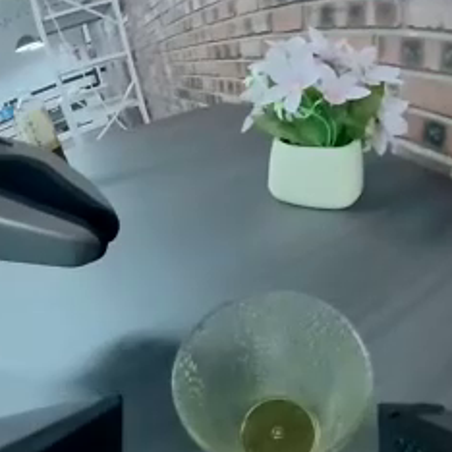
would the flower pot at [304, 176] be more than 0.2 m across Nope.
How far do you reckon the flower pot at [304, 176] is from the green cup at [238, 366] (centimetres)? Approximately 26.5 cm.
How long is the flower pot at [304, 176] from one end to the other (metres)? Approximately 0.118 m.
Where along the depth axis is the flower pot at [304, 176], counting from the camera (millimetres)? Approximately 346 mm.
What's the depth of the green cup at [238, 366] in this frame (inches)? Approximately 5.8 in.
